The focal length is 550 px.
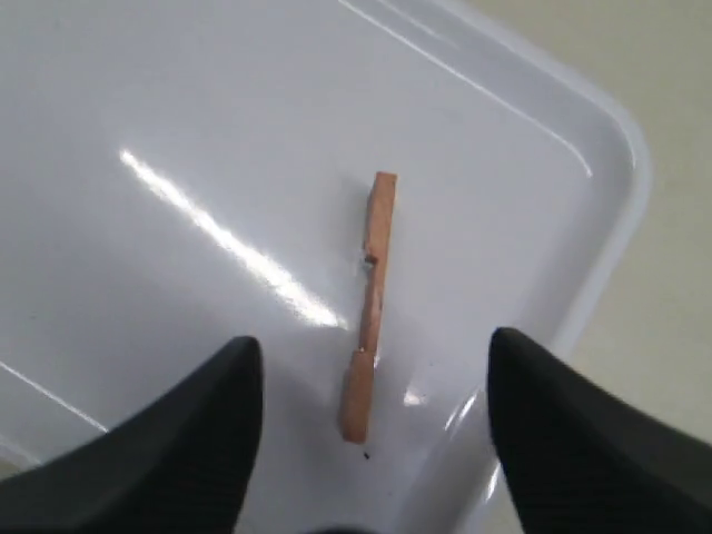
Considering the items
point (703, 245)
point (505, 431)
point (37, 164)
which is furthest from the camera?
point (703, 245)

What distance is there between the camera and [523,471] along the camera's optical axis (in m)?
0.10

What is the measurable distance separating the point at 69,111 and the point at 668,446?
186 millimetres

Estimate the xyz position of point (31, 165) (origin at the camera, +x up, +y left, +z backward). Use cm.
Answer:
(2.5, 10.3, -17.6)

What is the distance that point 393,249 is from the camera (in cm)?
18.5

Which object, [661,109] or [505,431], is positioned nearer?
[505,431]

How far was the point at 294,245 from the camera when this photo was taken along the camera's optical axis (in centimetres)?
18.1

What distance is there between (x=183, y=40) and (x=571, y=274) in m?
0.15

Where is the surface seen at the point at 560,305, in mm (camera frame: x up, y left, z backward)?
(-20, -68, -183)

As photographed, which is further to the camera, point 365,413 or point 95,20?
point 95,20

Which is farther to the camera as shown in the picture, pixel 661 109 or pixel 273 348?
pixel 661 109

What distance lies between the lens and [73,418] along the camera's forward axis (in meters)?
0.17

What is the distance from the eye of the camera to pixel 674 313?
0.635 feet

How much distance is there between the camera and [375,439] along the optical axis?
174 millimetres

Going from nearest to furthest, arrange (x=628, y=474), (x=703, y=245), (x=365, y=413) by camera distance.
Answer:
(x=628, y=474)
(x=365, y=413)
(x=703, y=245)

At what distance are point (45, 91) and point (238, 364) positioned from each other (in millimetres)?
133

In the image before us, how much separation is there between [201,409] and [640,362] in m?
0.16

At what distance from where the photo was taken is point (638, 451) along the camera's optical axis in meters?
0.07

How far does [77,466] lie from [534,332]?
5.81 inches

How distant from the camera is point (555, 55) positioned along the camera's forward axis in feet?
0.67

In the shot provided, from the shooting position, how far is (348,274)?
0.18 meters

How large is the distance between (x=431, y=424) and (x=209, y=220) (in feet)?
0.32

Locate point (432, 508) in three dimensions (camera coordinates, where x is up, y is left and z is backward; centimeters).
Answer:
(-8.1, -2.4, -17.1)
